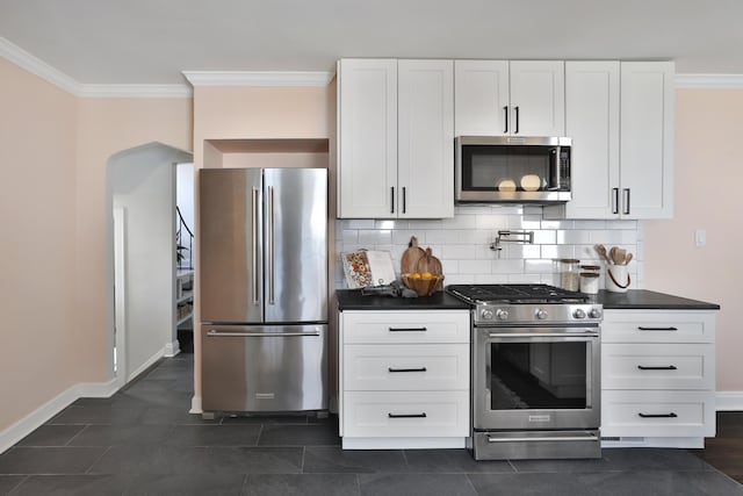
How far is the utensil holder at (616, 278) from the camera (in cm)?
316.2
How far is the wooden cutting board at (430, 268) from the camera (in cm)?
328.9
